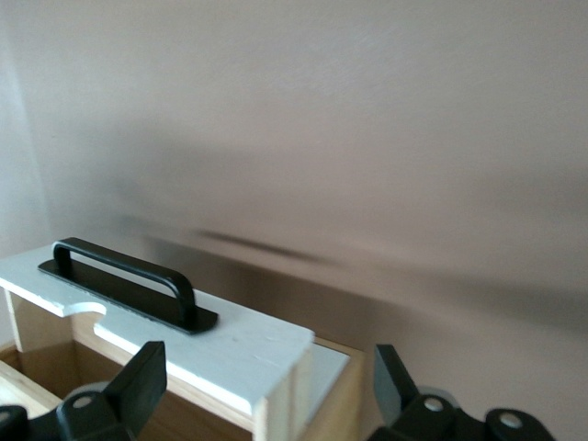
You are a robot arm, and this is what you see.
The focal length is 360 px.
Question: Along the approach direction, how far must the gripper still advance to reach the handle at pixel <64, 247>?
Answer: about 5.7 inches

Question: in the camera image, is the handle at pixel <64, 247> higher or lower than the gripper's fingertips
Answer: higher

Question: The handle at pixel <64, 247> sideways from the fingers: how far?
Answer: left 7.4 inches

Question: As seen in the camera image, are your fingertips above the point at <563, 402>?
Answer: yes

